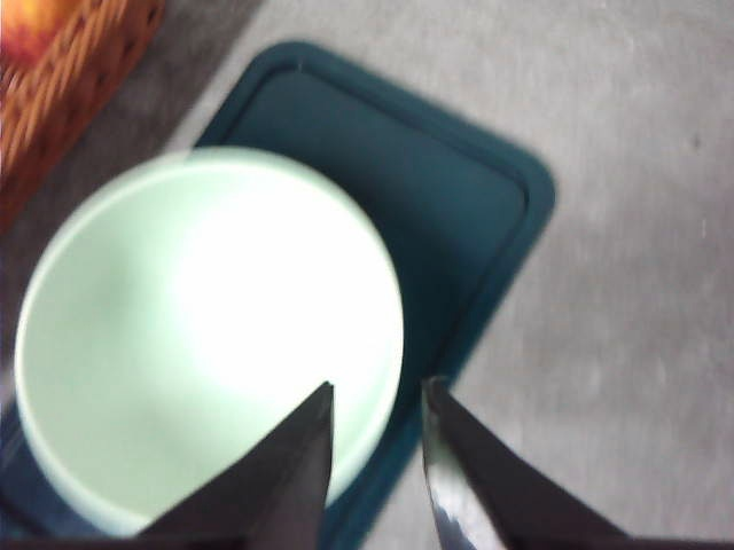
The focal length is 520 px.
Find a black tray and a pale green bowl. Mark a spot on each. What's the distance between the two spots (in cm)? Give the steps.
Black tray: pixel (457, 201), depth ≈ 23.7 cm
Pale green bowl: pixel (220, 281), depth ≈ 21.9 cm
Difference in the image plane ≈ 10.9 cm
Depth difference = 23.7 − 21.9 = 1.8 cm
Distance = √(difference in the image plane² + depth difference²) = √(10.9² + 1.8²) = 11.0 cm
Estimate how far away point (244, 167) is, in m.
0.18
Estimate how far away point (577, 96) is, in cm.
24.7
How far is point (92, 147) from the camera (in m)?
0.26
